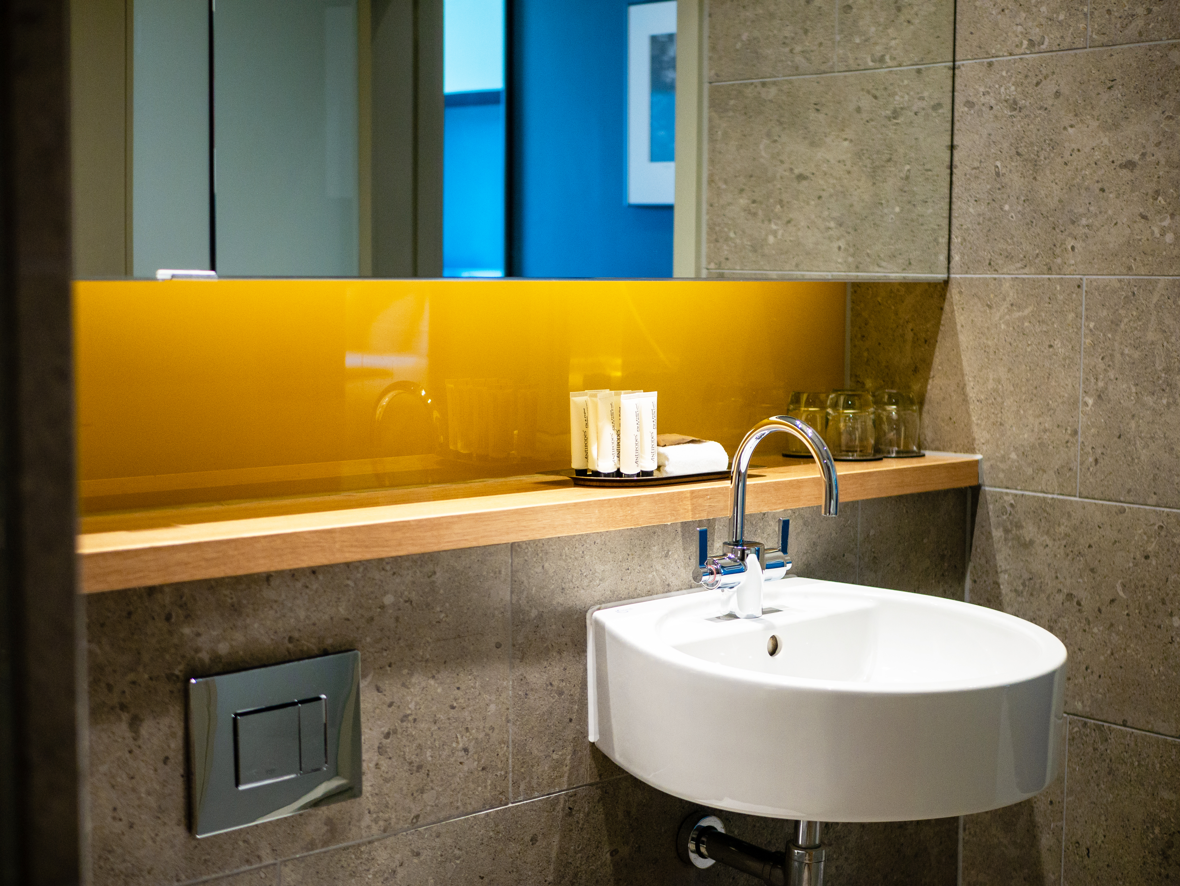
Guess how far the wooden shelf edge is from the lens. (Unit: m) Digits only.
2.08
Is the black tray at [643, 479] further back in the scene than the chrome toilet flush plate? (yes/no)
Yes.
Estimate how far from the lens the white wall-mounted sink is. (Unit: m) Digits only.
1.94
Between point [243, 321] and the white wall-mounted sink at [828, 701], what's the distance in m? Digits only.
0.81
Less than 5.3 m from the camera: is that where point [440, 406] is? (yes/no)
Yes.
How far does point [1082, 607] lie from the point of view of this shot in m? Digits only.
2.58
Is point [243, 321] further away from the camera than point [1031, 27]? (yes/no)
No.
